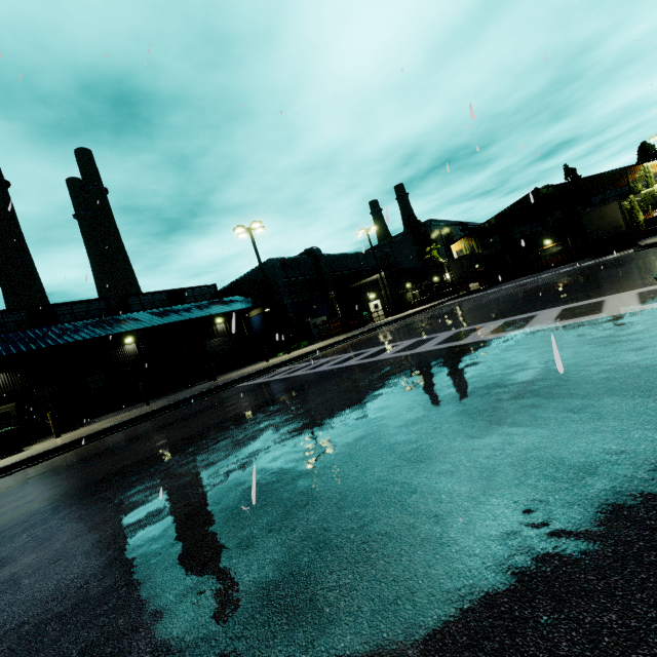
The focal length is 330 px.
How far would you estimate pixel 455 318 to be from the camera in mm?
14578

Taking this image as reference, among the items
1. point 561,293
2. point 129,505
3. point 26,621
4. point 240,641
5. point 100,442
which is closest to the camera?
point 240,641

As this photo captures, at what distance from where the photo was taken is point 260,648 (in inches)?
61.9

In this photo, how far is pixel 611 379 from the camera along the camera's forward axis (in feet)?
10.9

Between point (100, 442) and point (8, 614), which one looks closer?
point (8, 614)

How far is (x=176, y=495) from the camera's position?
154 inches

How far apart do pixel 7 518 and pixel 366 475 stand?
19.9 ft

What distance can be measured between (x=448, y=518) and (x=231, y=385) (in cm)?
1476

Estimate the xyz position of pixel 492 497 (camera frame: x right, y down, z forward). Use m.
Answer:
(1.06, 1.09, 2.12)

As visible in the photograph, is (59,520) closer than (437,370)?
Yes

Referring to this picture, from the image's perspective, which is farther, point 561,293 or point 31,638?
point 561,293

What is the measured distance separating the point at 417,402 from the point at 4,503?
7.99m

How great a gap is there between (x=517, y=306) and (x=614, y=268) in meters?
6.77

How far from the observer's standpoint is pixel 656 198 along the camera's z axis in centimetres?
3553

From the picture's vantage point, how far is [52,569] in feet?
9.94

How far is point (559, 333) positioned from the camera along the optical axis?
5.92m

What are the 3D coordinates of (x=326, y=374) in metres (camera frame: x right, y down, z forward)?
(-0.05, 1.39, 9.98)

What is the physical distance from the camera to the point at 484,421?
328cm

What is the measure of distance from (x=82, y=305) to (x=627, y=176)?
5917 cm

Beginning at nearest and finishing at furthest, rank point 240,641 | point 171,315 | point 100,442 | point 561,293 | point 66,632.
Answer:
point 240,641
point 66,632
point 100,442
point 561,293
point 171,315

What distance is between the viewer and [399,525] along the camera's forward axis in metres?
2.13

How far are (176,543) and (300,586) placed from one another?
150cm

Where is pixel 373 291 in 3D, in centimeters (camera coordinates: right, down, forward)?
(508, -427, 3741)
